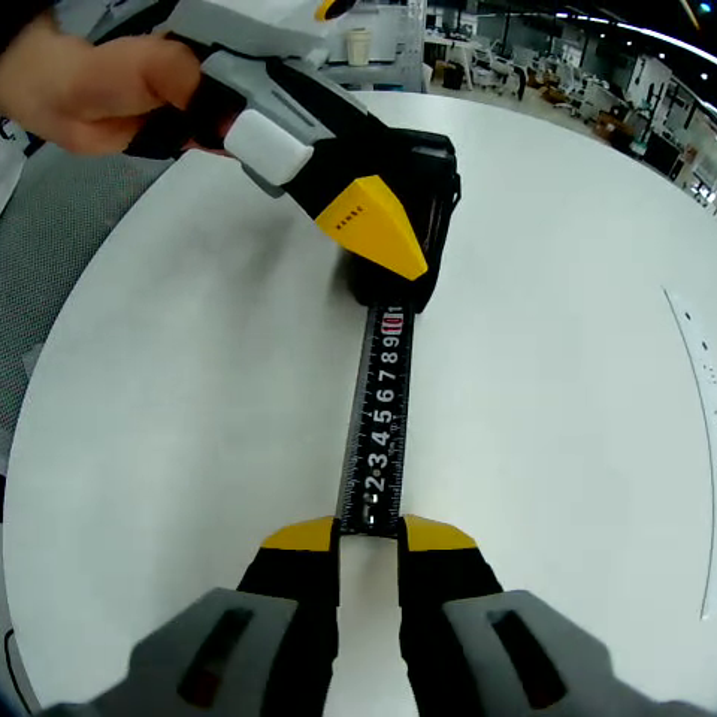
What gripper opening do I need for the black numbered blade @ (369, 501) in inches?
0.9

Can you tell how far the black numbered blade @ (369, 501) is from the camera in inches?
4.4

